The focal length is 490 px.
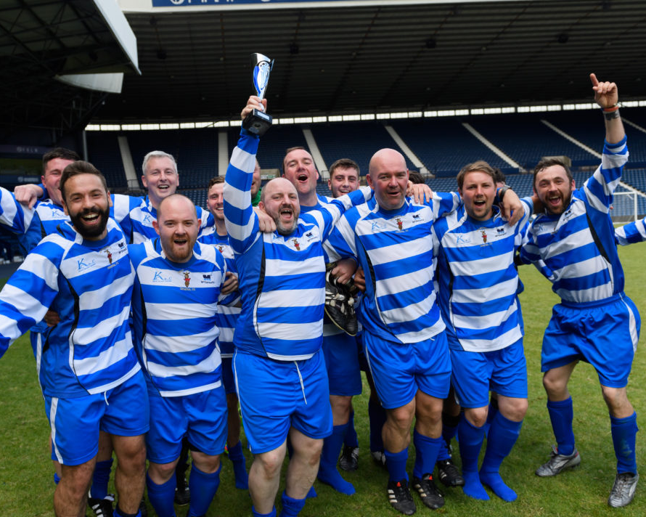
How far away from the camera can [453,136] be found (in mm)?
33250

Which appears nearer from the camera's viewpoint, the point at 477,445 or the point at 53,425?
the point at 53,425

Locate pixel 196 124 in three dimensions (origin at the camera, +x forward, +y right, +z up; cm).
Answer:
(3209, -834, 881)

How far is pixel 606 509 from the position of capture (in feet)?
10.5

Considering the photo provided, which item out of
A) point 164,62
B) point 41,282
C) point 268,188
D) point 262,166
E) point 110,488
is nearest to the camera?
point 41,282

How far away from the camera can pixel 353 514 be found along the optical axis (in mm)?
3265

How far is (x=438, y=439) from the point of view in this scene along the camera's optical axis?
3.40 m

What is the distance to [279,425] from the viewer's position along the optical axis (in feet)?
9.47

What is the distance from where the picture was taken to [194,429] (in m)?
2.90

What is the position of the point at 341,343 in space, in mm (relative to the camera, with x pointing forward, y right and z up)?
(3598, 135, -628)

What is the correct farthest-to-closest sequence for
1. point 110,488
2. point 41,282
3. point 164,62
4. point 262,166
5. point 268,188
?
point 262,166
point 164,62
point 110,488
point 268,188
point 41,282

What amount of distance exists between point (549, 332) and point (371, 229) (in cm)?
160

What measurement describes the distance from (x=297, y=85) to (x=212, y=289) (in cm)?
2533

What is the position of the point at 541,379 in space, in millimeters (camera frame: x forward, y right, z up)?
(5608, 2488, -1380)

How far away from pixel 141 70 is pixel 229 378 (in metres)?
21.9

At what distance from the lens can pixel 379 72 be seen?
25.4 m

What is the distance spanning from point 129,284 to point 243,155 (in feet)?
3.33

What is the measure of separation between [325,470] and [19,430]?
318cm

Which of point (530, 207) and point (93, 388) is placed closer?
point (93, 388)

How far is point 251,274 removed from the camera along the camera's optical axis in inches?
117

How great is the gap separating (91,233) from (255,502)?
1816 mm

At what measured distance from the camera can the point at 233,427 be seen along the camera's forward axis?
12.2ft

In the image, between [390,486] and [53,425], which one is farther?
[390,486]
